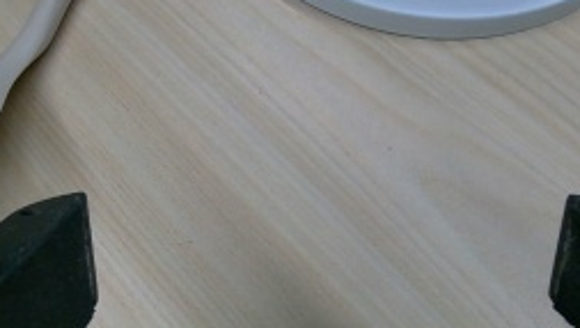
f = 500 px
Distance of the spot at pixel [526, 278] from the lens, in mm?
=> 171 mm
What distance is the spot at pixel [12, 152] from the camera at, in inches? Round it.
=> 7 in
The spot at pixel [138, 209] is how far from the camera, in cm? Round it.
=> 18 cm
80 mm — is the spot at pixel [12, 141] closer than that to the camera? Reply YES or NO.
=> NO
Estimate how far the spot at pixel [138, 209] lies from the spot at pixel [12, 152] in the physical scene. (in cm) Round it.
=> 6 cm
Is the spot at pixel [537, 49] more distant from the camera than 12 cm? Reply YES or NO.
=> YES
